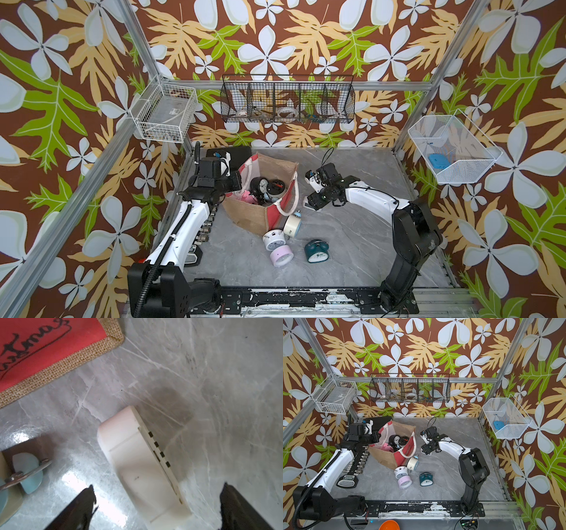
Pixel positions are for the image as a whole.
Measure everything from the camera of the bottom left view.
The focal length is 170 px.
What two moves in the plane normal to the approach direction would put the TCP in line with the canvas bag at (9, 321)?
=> left: 8.0 cm, then up: 8.5 cm
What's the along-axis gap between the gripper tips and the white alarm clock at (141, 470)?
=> 1.8 cm
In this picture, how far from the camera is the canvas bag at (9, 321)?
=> 9.0 cm
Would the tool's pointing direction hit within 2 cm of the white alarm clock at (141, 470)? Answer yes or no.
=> yes
